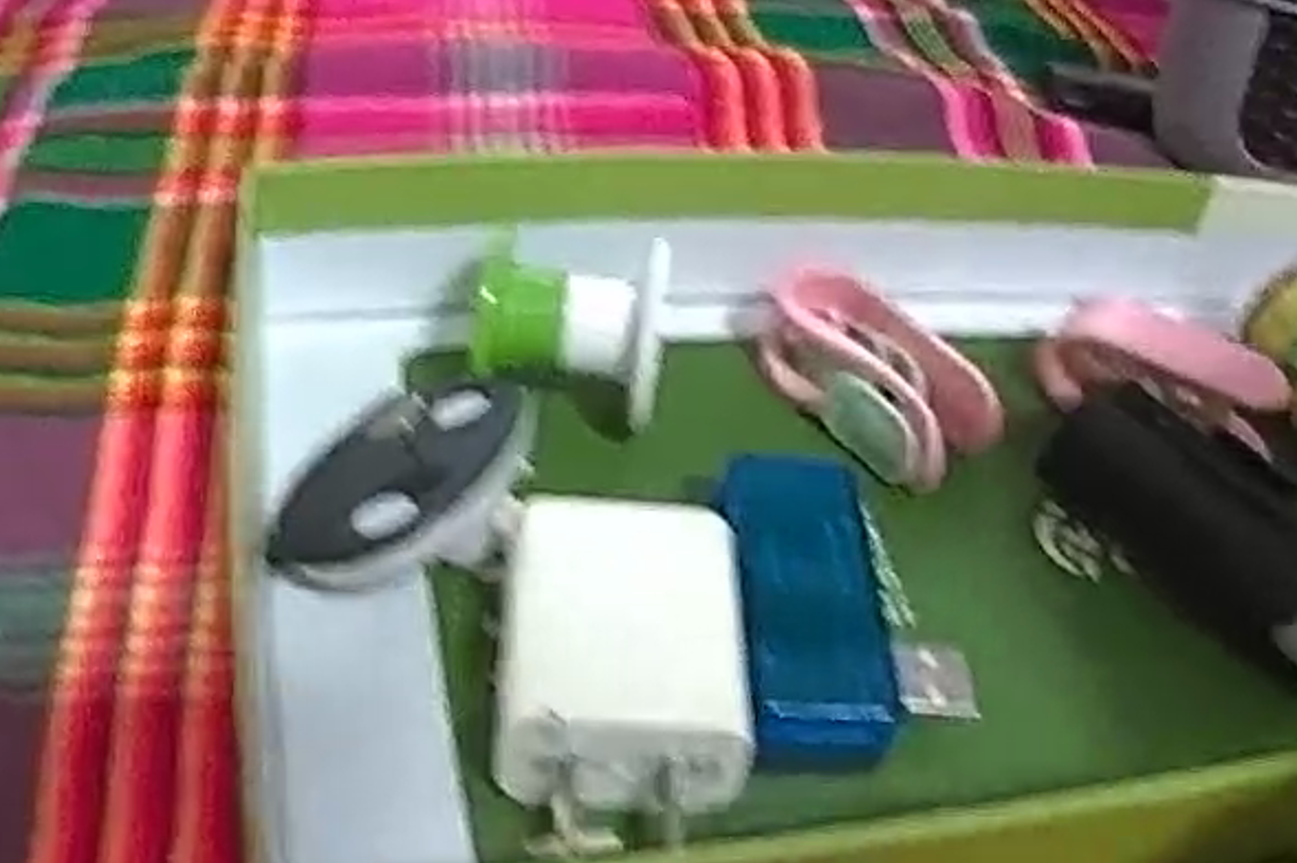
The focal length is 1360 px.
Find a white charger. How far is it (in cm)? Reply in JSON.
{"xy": [626, 705], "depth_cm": 17.2}
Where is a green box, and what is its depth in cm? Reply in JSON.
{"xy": [368, 804], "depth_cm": 17.8}
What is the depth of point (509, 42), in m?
0.330
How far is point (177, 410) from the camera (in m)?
0.226
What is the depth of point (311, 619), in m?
0.197
